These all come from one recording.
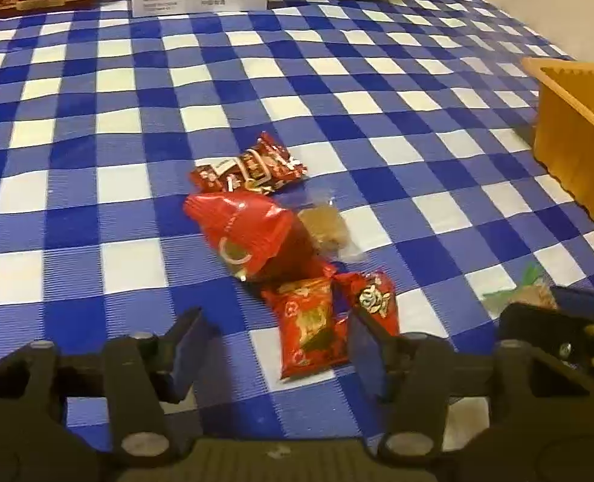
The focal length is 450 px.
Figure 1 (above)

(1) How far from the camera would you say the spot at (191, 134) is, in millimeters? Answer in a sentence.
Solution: That's 258mm.
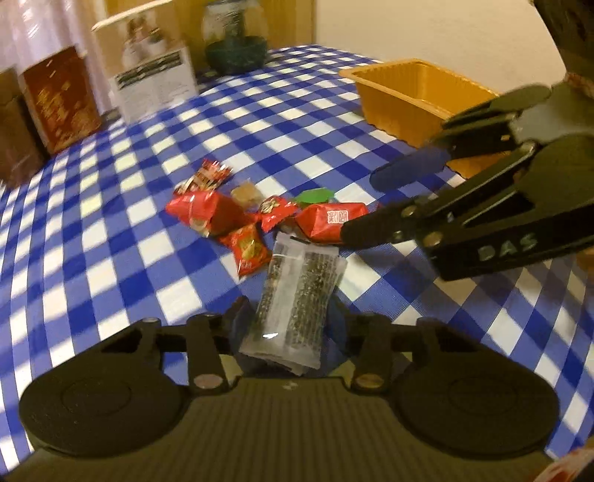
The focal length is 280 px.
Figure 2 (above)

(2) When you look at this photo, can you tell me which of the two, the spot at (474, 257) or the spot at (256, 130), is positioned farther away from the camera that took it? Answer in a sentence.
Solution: I'd go with the spot at (256, 130).
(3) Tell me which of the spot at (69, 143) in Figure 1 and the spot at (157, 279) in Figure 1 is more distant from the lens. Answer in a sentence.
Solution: The spot at (69, 143) in Figure 1 is further.
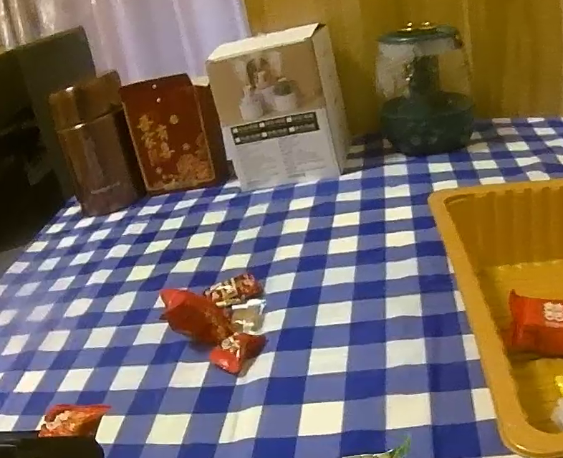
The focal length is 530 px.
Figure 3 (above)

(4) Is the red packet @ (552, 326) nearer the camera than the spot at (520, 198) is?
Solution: yes
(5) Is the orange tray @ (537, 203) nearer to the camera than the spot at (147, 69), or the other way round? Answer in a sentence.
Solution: It's the orange tray @ (537, 203).
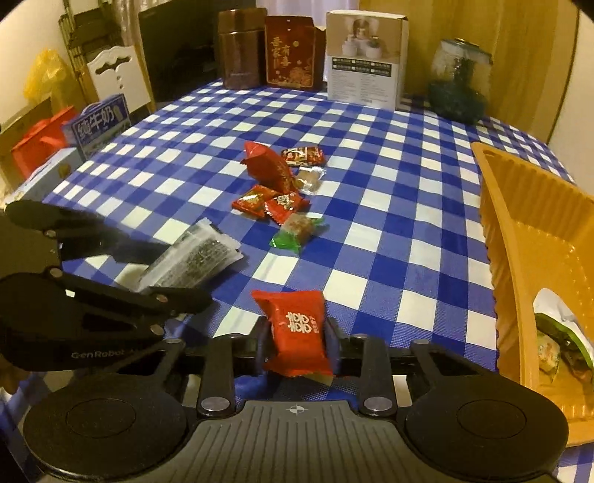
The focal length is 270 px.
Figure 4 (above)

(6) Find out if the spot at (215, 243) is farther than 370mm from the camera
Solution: no
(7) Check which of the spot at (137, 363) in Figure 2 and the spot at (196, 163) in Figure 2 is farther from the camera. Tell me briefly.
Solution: The spot at (196, 163) in Figure 2, by depth.
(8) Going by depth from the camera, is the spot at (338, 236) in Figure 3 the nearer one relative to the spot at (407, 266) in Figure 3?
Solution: no
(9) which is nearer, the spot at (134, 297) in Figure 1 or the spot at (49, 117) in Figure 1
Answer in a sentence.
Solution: That's the spot at (134, 297) in Figure 1.
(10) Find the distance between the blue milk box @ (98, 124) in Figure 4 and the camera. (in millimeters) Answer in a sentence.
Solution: It's about 640mm away.
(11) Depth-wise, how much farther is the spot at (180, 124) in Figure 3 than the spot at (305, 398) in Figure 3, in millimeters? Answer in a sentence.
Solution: It's 368mm deeper.
